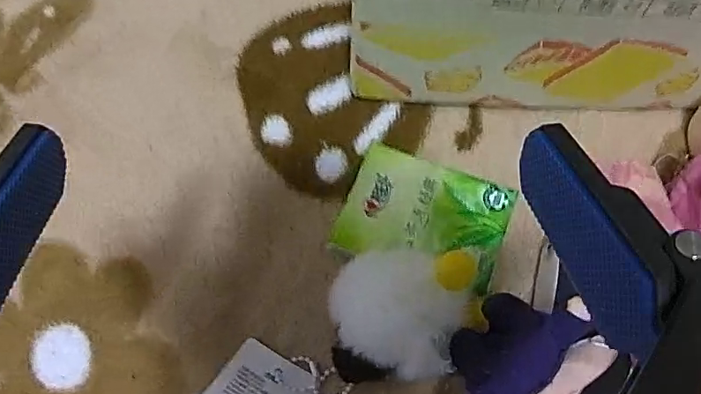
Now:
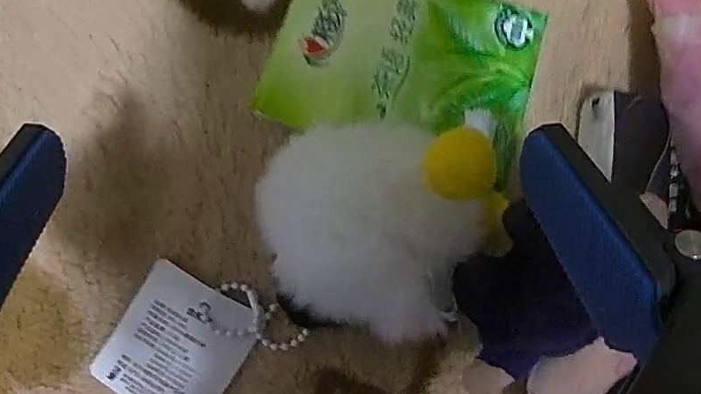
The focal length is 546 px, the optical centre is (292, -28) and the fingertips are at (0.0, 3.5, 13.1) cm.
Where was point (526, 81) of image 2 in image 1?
[502, 230]
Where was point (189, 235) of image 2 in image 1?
[270, 323]
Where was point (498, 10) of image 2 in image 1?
[486, 187]
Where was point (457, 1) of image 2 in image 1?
[460, 181]
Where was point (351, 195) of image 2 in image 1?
[389, 285]
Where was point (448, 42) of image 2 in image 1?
[453, 206]
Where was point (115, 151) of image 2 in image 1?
[225, 263]
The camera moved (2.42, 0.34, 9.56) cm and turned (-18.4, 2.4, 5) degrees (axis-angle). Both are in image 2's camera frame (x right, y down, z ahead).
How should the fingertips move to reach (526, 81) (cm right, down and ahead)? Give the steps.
Match in image 1: (502, 230)
Lens distortion: too large to triangulate
Estimated depth ~ 13.8 cm
Right of the camera ~ 6.4 cm
Down from the camera ~ 3.0 cm
Offset = (right, down, depth) - fingertips = (6.4, 3.0, 13.8) - (0.0, 3.5, 13.1) = (6.4, -0.5, 0.7) cm
Between the fingers? no
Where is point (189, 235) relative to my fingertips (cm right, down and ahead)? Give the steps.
Match in image 1: (270, 323)
Lens distortion: too large to triangulate
Estimated depth ~ 15.4 cm
Right of the camera ~ -3.2 cm
Down from the camera ~ 8.2 cm
Offset = (right, down, depth) - fingertips = (-3.2, 8.2, 15.4) - (0.0, 3.5, 13.1) = (-3.2, 4.7, 2.3) cm
Between the fingers? no
